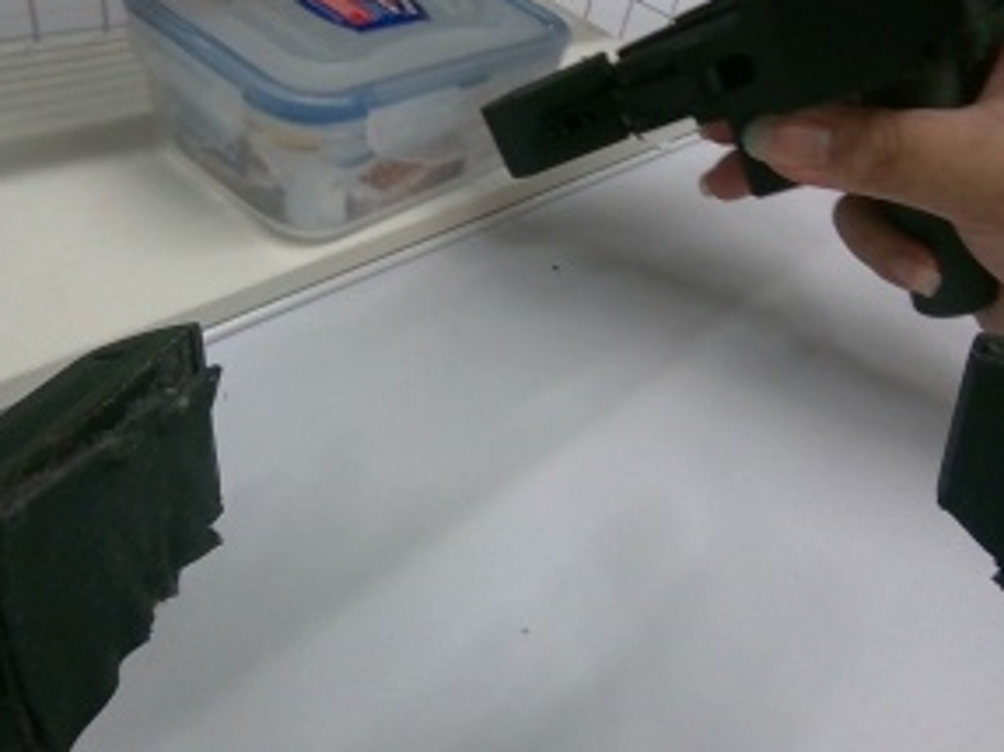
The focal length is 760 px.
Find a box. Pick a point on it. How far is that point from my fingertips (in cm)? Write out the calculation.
Where the fingertips would meet: pixel (572, 383), depth ≈ 11.4 cm
Box: pixel (330, 57), depth ≈ 21.1 cm
Ahead = object depth − fingertip depth = 21.1 − 11.4 = 9.7 cm
Right of the fingertips ≈ -5.9 cm
Down from the fingertips ≈ -8.4 cm
Total distance = √(ahead² + right² + down²) = √(9.7² + (-5.9)² + (-8.4)²) = 14.1 cm
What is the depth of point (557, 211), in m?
0.30
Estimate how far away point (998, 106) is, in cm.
18.0
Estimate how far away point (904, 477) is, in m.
0.23
